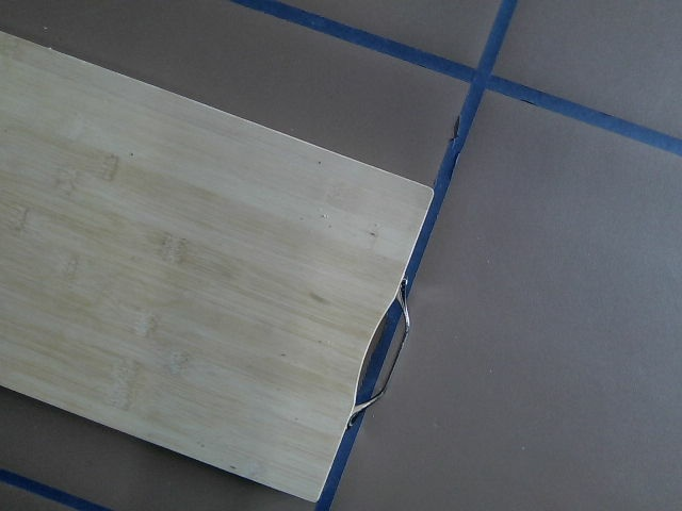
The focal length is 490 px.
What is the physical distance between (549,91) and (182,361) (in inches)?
12.75

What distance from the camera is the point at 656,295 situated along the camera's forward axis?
0.353 metres

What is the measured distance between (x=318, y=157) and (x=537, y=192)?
158 mm

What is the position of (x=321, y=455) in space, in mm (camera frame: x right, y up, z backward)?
(-15, -147, -360)

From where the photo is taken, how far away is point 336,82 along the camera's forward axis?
13.73 inches

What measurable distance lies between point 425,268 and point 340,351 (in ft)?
0.281

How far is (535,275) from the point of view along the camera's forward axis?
13.93 inches

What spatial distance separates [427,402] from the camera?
0.361 meters

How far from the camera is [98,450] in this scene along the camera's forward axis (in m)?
0.368

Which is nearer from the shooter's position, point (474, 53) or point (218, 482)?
point (474, 53)

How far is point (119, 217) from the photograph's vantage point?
1.146 ft

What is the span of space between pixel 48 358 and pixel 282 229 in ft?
0.644

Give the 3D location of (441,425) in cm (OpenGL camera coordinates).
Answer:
(7.3, -12.6, -36.2)

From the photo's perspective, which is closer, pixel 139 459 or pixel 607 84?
pixel 607 84

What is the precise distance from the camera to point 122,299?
13.90 inches

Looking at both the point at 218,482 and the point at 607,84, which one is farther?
the point at 218,482

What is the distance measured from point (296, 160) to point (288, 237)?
5.5 centimetres

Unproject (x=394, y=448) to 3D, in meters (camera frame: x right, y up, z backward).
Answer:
(0.039, -0.144, -0.364)

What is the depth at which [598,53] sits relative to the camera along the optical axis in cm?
34.3

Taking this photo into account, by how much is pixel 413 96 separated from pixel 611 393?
0.258m

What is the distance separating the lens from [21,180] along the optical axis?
35.1 cm
